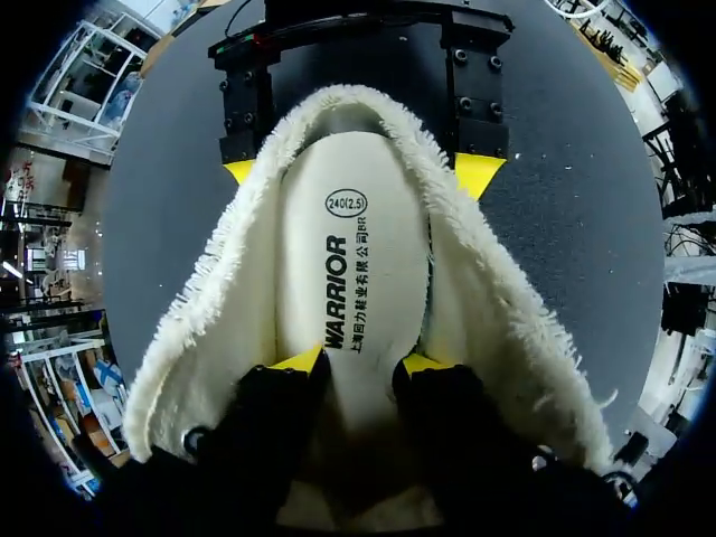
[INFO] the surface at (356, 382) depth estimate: 8.9 cm
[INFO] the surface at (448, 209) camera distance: 6.4 cm
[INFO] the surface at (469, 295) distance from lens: 6.8 cm
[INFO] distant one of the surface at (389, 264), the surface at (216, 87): the surface at (216, 87)
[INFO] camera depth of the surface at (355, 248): 9.3 cm
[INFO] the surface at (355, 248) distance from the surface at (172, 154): 20.0 cm
